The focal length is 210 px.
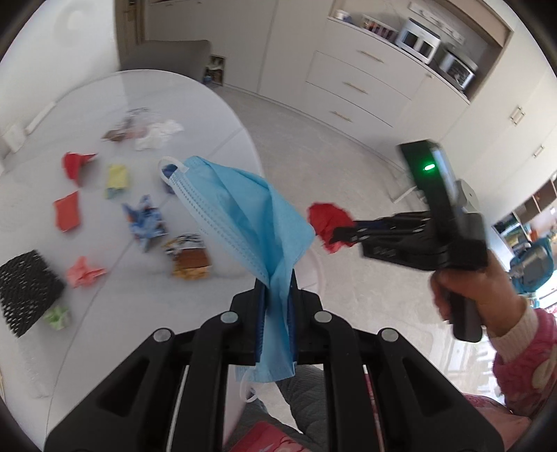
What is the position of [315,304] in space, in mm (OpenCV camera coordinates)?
(18, 34, 88)

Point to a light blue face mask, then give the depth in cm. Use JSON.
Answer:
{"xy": [244, 216], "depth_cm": 11.2}

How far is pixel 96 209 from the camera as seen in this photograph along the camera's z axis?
0.253m

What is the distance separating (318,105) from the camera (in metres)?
1.534

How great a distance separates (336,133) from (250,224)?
1.805 metres

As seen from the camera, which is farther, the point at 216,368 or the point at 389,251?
the point at 389,251

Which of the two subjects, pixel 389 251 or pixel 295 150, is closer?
pixel 389 251

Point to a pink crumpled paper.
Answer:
(84, 273)

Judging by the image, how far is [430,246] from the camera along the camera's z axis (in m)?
0.128

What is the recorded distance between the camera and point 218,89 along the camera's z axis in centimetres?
165.4

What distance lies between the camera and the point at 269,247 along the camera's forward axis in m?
0.112

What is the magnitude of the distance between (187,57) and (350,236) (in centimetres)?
67.8

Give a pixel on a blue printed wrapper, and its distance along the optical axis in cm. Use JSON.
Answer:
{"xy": [146, 226], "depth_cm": 22.7}

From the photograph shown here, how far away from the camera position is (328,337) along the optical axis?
0.067 metres

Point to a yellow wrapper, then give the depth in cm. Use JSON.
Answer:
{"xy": [117, 179], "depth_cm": 25.9}

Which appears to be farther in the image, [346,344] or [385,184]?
[385,184]

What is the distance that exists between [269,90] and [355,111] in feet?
2.467

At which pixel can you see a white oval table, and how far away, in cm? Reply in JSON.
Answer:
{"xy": [146, 87], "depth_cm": 41.6}

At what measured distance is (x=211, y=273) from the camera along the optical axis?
0.838 ft

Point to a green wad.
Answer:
[57,315]

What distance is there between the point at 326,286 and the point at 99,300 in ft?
3.264

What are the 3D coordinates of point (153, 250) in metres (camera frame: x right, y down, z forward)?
(-0.160, 0.031, 0.251)

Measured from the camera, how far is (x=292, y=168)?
134.4 centimetres
